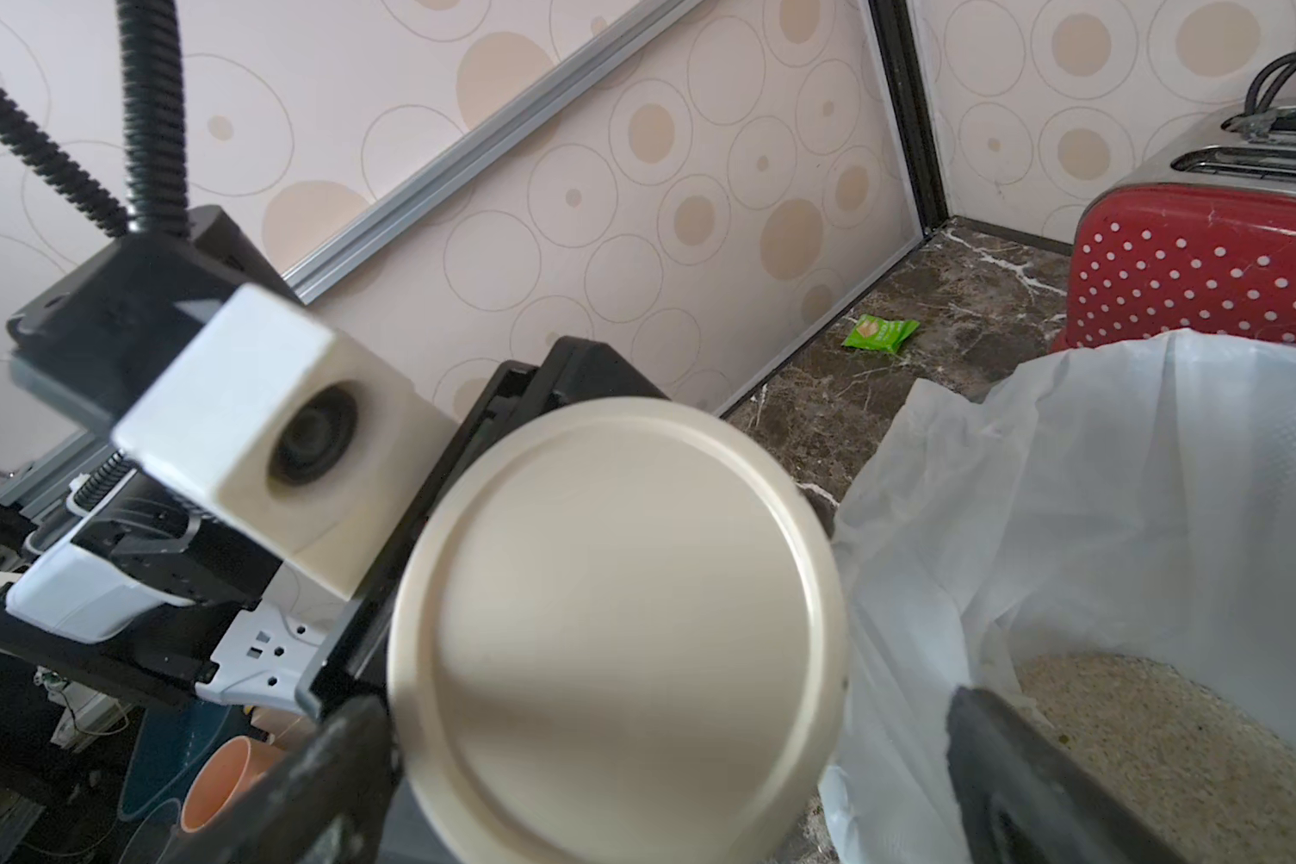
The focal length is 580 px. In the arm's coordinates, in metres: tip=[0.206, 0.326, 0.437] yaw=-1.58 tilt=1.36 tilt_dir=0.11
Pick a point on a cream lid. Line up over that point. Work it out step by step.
Cream lid: pixel (614, 642)
Spot straight below the gripper: (673, 725)
Offset right in the picture ~ -0.006 m
Offset up in the picture ~ 0.010 m
Picture right, in the arm's axes = (cos(yaw), sin(yaw)) = (cos(-1.58), sin(-1.58)) = (-0.009, -1.000)
Picture up, in the arm's axes = (-sin(yaw), cos(yaw)) = (1.000, -0.009)
Move = offset right * picture right + offset up * picture up = -0.006 * (-0.009, -1.000) + 0.010 * (1.000, -0.009) = (0.010, 0.006) m
New position = tip + move = (0.206, 0.326) + (0.010, 0.006) = (0.216, 0.332) m
Length of the move = sqrt(0.010**2 + 0.006**2) = 0.012 m
Lined up to begin with (within 0.02 m)? 0.012 < 0.02, so yes
